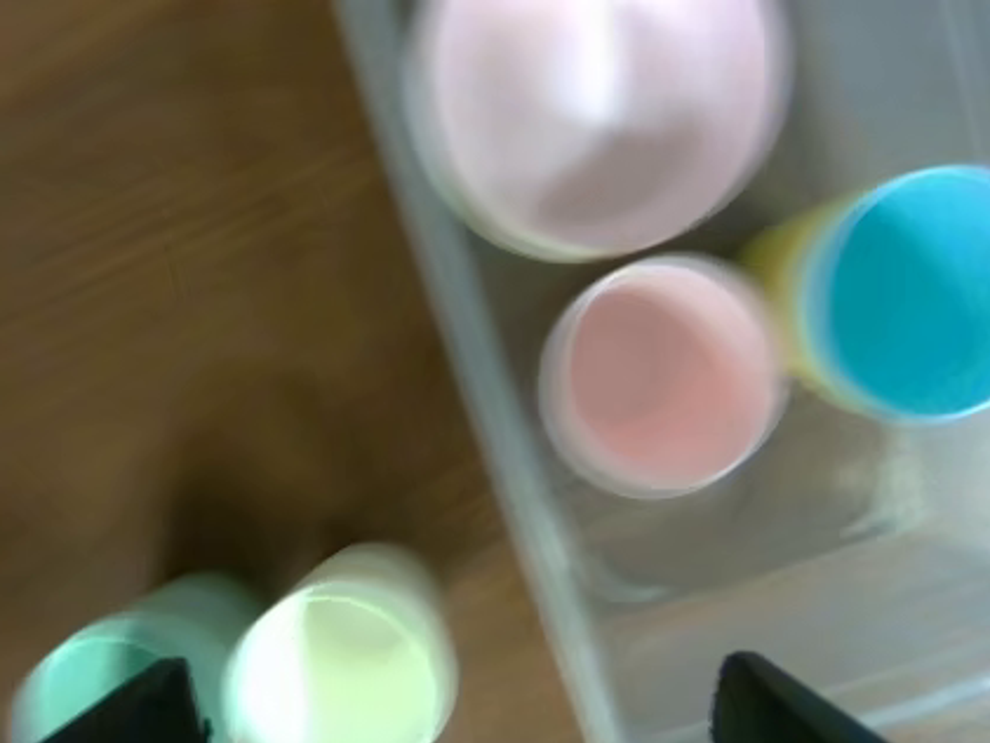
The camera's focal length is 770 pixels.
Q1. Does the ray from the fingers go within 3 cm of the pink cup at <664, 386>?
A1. No.

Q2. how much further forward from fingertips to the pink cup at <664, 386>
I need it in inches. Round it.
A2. Roughly 7 in.

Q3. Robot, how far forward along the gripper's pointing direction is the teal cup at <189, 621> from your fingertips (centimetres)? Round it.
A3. Around 16 cm to go.

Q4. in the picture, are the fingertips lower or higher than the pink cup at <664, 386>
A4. In the picture, the fingertips appear lower than the pink cup at <664, 386>.

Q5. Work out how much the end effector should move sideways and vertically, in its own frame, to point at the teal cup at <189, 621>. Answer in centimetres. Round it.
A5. Move the gripper 11 cm to the left and 12 cm down.

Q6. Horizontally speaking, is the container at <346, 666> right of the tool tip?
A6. No.

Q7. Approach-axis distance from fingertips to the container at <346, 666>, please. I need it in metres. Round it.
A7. Still 0.15 m.

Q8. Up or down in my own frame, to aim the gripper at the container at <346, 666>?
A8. It's down.

